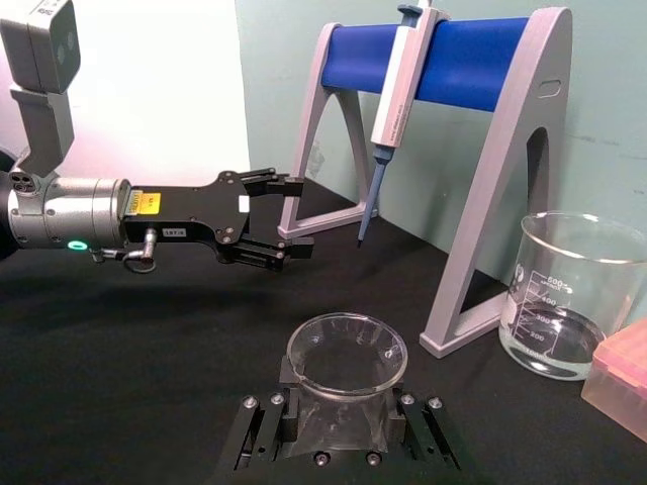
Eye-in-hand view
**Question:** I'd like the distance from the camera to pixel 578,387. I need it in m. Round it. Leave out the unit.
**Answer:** 0.32

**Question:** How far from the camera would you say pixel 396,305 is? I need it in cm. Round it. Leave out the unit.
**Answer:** 42

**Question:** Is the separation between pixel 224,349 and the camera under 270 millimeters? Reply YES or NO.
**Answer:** NO.

